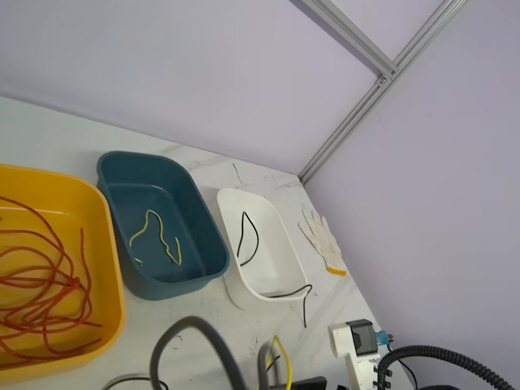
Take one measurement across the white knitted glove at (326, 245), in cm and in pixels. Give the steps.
Actual span ≈ 21.4 cm
Opposite edges: (303, 210), (346, 274)
Span in the image = sqrt((346 - 303)^2 + (274 - 210)^2) = 77 px
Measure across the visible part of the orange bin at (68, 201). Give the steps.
Actual span ≈ 24.8 cm
Opposite edges: (12, 382), (42, 170)
Span in the image = sqrt((42 - 12)^2 + (382 - 170)^2) = 214 px
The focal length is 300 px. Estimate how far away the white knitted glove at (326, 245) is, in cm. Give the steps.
Distance from the camera = focal length * actual span / span in the image = 300 * 21.4 / 77 = 83.4 cm
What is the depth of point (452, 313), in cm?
73.8
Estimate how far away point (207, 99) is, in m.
0.698
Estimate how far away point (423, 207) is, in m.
0.793
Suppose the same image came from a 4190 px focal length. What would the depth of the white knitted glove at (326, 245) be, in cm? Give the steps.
Distance from the camera = focal length * actual span / span in the image = 4190 * 21.4 / 77 = 1164.5 cm
